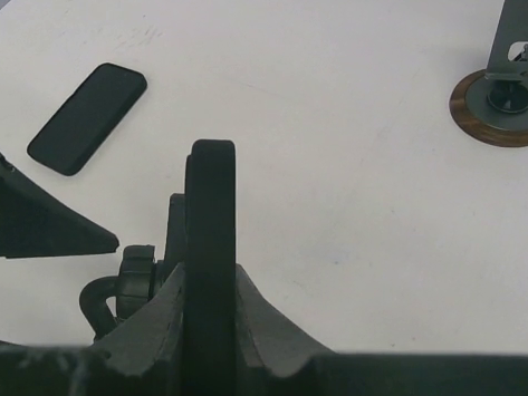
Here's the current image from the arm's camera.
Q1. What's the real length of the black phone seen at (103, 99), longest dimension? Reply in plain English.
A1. 15cm.

